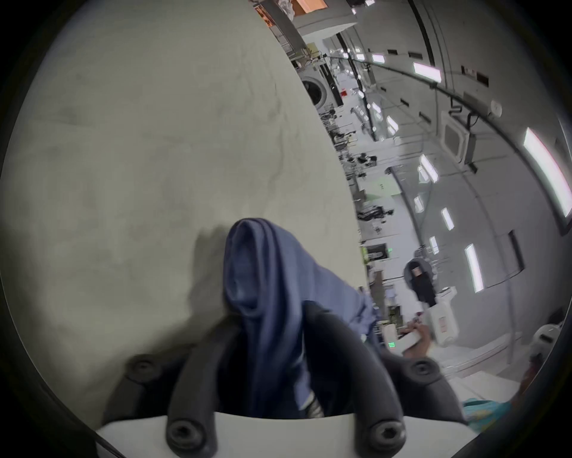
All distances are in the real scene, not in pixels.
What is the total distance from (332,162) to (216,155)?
75.4 cm

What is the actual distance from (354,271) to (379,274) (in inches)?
130.68

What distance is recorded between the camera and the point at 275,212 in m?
0.177

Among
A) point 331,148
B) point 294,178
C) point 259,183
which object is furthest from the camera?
point 331,148

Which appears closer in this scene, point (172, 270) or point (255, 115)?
point (172, 270)

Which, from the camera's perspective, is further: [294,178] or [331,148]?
[331,148]

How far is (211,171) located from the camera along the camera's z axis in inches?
4.22

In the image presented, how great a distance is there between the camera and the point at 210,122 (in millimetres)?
108

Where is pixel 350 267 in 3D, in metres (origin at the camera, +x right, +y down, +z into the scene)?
(0.239, 0.140, 0.591)

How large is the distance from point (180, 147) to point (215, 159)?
0.100 ft

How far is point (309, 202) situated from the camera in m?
0.289

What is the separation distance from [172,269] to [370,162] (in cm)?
566.7

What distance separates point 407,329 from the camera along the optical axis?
11.50 inches

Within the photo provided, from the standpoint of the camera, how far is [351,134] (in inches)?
282.68

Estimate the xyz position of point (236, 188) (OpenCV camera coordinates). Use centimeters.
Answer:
(-4.0, -3.2, 12.8)

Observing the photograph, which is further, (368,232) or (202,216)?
(368,232)

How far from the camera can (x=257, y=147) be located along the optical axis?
0.539 ft

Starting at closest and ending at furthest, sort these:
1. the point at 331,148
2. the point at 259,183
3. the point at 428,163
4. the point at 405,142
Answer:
the point at 259,183, the point at 331,148, the point at 428,163, the point at 405,142

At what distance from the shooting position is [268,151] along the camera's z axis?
183 mm

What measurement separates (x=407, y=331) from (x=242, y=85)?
561mm

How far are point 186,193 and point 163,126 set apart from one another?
4.6cm

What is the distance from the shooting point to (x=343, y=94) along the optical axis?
155.8 centimetres

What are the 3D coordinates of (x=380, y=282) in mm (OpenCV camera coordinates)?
(2074, 1164, 3225)
